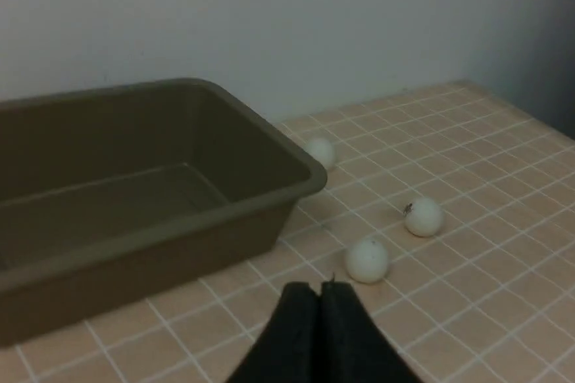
Measured across, the white table tennis ball at column 365, row 258 comes to 3.9 cm.
